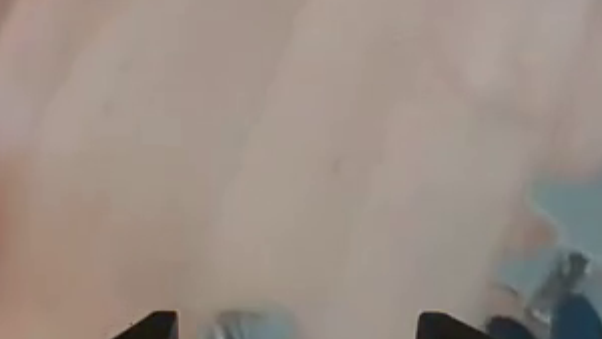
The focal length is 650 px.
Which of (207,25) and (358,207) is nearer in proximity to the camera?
(358,207)

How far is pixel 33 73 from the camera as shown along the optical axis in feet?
0.938

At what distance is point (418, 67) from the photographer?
0.238m

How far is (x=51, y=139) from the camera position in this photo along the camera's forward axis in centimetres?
27.3

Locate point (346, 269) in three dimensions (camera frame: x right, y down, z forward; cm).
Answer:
(1.5, 3.5, 22.5)

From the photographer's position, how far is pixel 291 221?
0.235 metres

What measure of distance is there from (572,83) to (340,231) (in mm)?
89

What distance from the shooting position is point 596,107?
0.219 metres

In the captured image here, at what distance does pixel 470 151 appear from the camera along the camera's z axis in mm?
226

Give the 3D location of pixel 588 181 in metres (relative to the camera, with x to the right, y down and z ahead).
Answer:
(0.089, 0.004, 0.213)

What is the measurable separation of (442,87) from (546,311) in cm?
8.2

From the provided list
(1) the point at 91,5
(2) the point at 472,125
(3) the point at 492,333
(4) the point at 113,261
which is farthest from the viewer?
(1) the point at 91,5

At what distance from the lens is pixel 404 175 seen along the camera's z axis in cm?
22.9

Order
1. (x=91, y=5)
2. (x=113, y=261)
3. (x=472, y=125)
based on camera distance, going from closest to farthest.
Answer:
(x=472, y=125) → (x=113, y=261) → (x=91, y=5)

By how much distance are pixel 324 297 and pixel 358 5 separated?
0.358 ft

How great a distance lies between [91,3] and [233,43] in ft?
0.247

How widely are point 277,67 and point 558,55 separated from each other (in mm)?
97

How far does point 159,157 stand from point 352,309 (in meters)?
0.097

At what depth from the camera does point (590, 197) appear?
21.2 cm

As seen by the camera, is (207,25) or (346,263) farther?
(207,25)

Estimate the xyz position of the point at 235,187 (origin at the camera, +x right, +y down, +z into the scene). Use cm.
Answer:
(-2.5, 0.7, 24.4)

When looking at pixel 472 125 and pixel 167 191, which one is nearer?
pixel 472 125

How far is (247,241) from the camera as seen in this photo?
0.237 m
